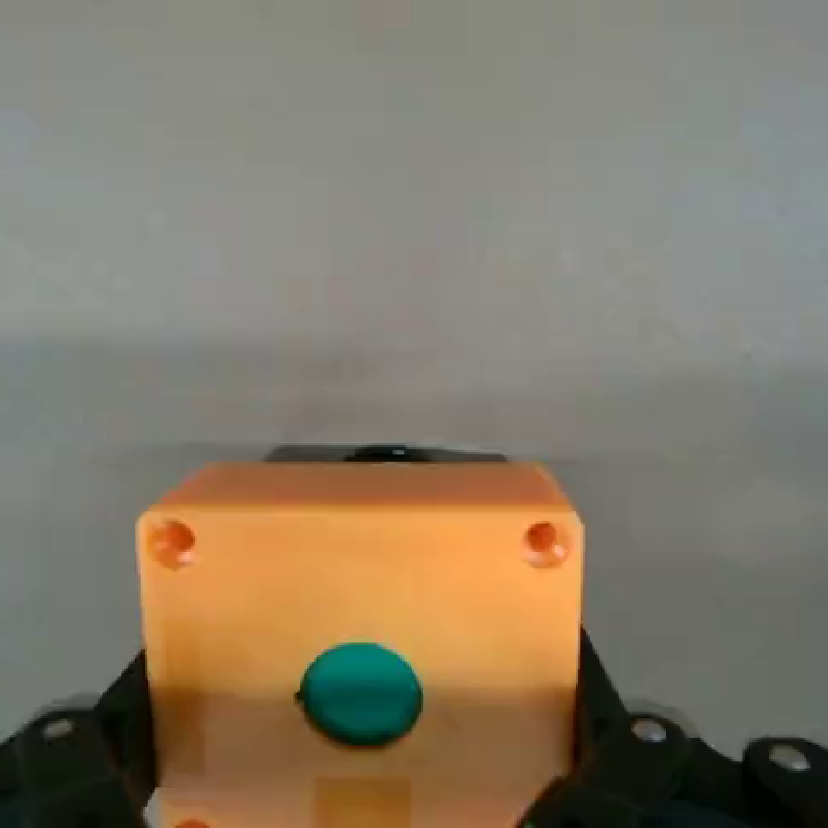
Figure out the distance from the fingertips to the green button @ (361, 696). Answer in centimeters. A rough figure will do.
4 cm
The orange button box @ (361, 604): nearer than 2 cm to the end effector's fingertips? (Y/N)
N
